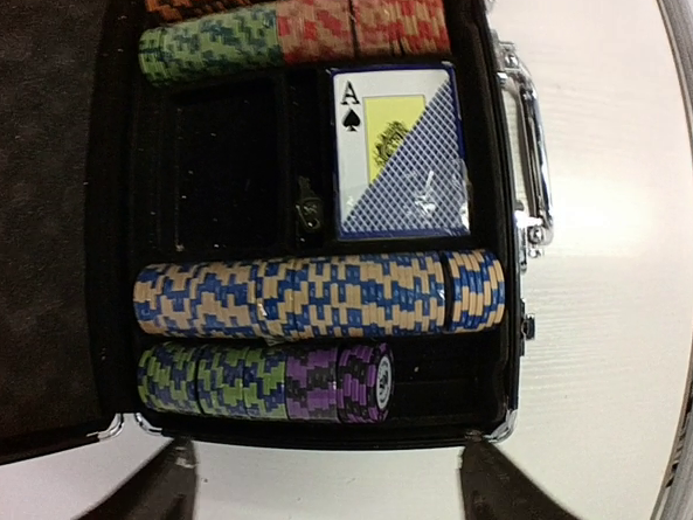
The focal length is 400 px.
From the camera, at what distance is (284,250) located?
7.74 inches

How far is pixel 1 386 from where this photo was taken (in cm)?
14.4

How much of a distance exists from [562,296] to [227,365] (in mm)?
189

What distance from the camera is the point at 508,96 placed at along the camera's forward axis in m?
0.205

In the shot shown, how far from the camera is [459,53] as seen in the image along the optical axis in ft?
0.601

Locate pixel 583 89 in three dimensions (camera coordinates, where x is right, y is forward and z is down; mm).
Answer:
(152, 208, -108)

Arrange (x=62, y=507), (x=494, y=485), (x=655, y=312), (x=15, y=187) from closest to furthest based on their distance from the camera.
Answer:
(x=494, y=485) → (x=15, y=187) → (x=655, y=312) → (x=62, y=507)

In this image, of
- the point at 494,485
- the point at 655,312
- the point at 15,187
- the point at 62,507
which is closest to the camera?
the point at 494,485

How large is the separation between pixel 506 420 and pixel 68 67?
1.021 feet

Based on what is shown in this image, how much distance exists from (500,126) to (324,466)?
0.706 ft

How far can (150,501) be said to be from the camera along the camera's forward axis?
0.209 feet

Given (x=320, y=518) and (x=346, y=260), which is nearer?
(x=346, y=260)

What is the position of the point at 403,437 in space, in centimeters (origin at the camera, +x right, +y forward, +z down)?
(2.9, 18.4, 8.8)

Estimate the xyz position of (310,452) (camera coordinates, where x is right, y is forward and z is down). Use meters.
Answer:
(-0.021, 0.222, 0.117)

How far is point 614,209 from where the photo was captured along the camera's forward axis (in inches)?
8.14

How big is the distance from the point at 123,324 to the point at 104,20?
19.2 centimetres

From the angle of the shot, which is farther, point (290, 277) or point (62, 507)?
point (62, 507)

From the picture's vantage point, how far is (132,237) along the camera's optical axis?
0.617 feet

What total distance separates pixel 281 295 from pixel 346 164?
0.071m

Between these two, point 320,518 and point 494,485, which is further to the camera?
point 320,518

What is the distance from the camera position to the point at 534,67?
0.210 metres

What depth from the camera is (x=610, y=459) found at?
0.206 meters

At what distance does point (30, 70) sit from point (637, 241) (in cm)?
37.6
